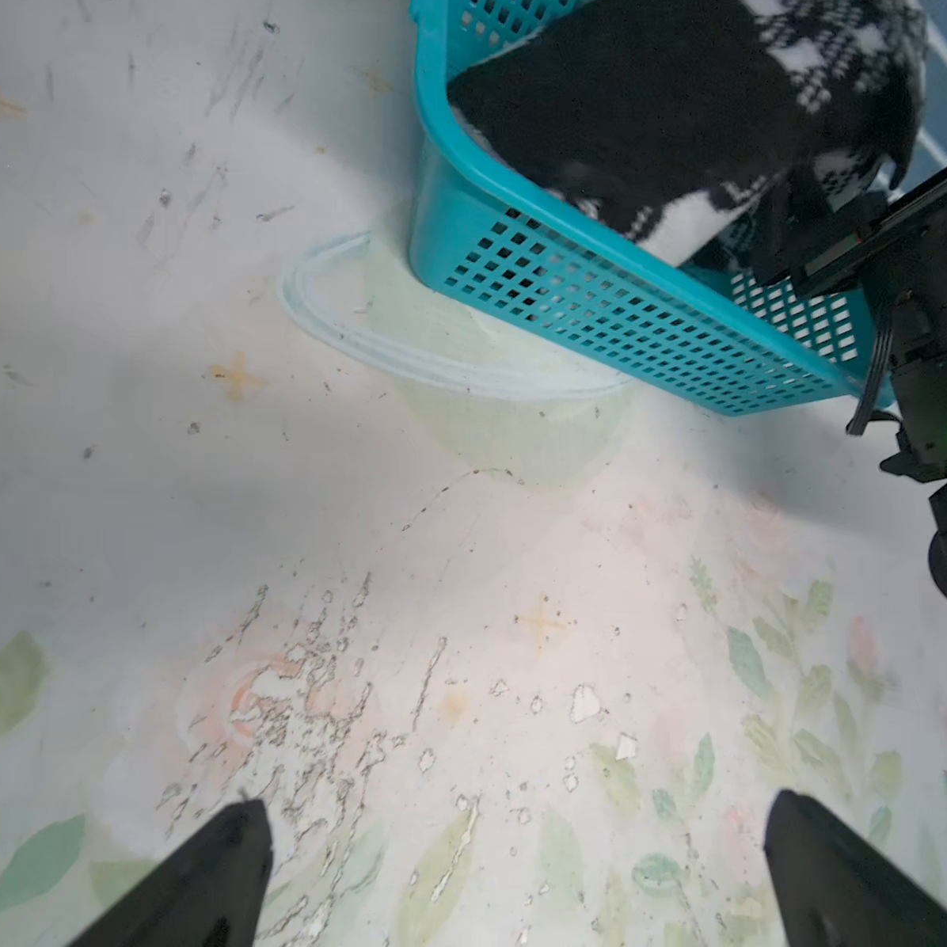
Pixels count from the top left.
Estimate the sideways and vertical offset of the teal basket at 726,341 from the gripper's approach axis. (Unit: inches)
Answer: 4.9 inches right; 1.0 inches up
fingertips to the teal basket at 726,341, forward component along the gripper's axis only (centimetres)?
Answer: approx. 26.1 centimetres
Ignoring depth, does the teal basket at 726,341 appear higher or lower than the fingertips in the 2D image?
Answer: higher
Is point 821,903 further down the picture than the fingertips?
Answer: yes
